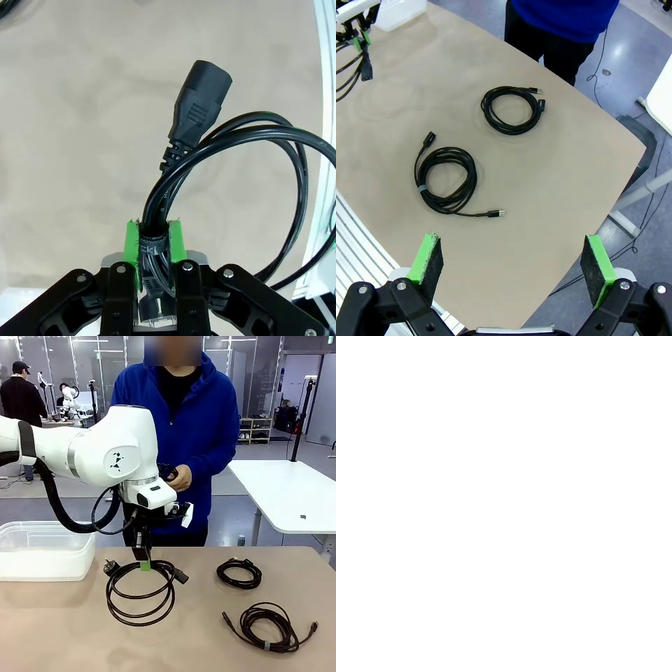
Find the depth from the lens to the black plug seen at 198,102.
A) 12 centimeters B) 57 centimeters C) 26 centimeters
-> A
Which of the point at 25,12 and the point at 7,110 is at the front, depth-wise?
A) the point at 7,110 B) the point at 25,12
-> B
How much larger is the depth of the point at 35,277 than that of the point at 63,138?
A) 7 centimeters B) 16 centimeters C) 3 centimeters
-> A
